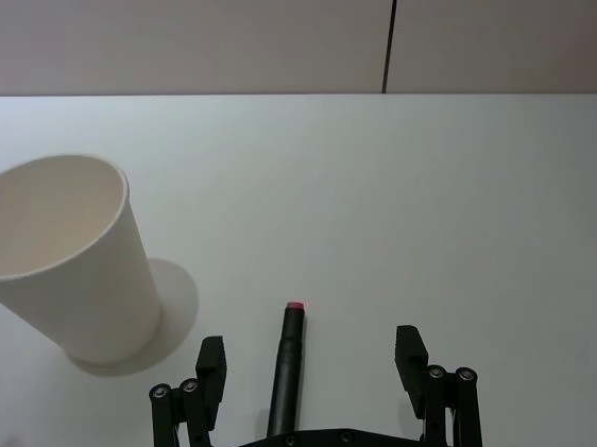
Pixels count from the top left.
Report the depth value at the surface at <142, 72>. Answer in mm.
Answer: Close to 484 mm.
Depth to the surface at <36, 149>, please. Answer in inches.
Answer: It's about 17.2 in away.
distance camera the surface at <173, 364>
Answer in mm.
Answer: I'd say 281 mm.
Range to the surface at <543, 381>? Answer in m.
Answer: 0.266 m.
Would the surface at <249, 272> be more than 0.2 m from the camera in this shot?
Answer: Yes
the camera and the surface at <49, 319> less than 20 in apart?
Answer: Yes
